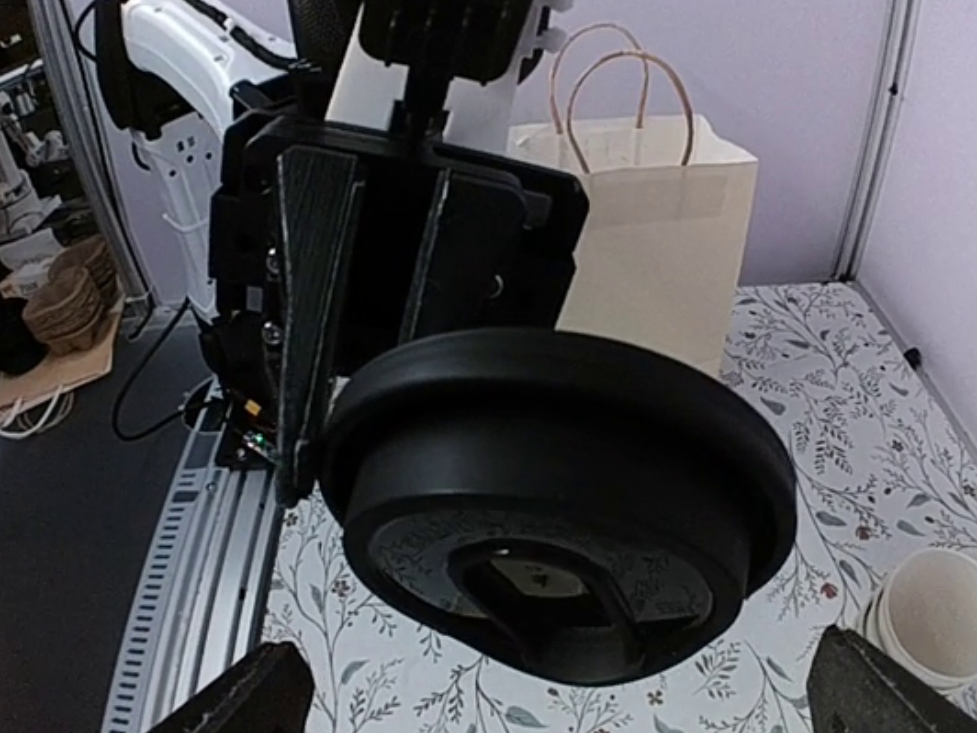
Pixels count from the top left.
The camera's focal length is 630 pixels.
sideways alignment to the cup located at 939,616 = 25 cm to the right
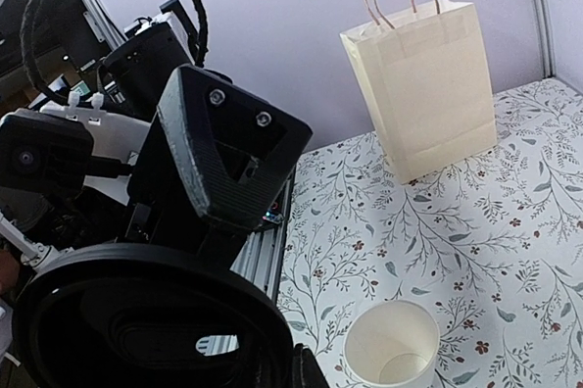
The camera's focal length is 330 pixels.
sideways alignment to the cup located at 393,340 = 13 cm to the right
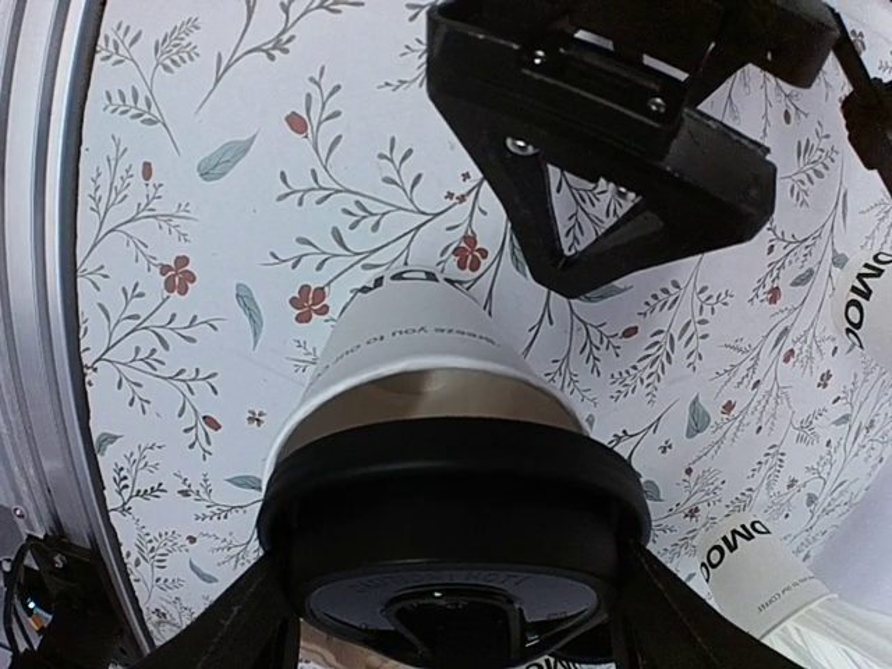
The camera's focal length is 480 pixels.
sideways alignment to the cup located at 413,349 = 1 cm to the left
